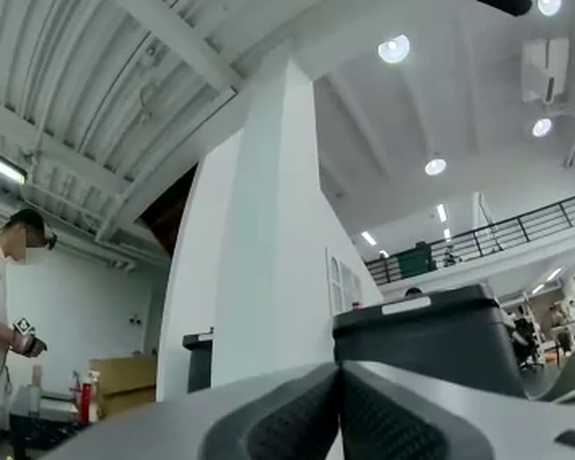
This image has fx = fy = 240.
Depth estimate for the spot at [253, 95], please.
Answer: 3.7 ft
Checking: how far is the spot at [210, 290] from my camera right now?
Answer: 4.9 ft
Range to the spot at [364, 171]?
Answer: 20.2 ft
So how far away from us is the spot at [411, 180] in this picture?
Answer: 19.1 ft
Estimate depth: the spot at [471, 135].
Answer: 15.8 ft
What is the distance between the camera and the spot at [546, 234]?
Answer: 12.0 ft
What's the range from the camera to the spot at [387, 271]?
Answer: 19.0 ft
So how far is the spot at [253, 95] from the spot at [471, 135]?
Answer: 20.4 ft
